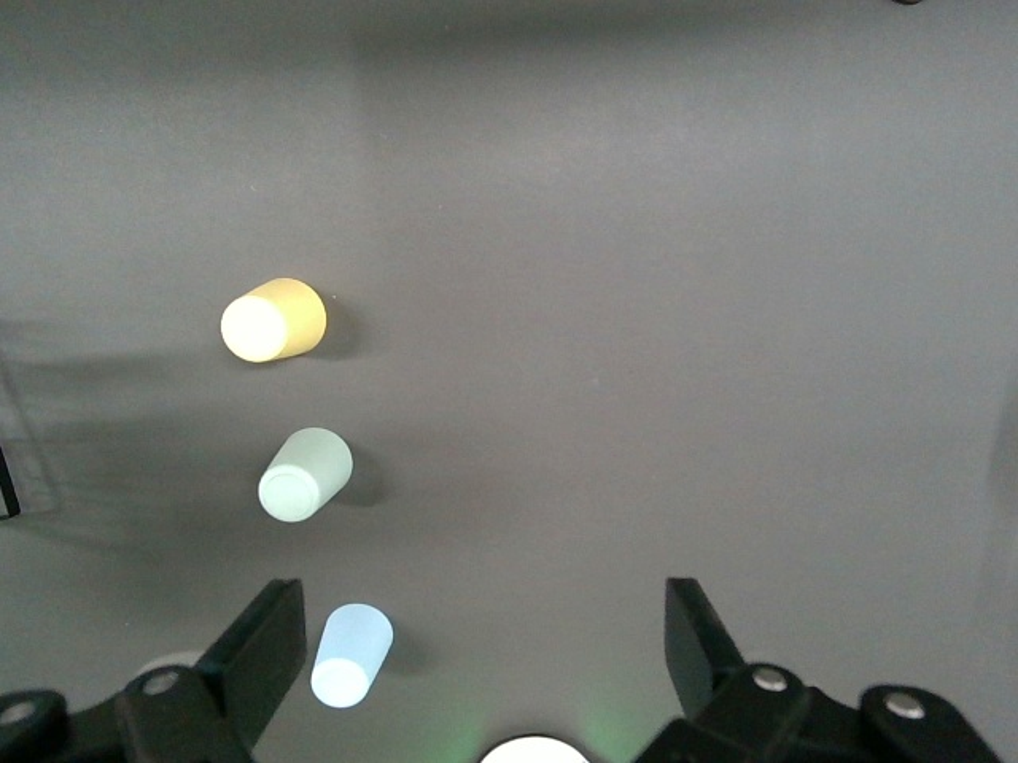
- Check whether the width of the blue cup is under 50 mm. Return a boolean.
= False
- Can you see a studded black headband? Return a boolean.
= False
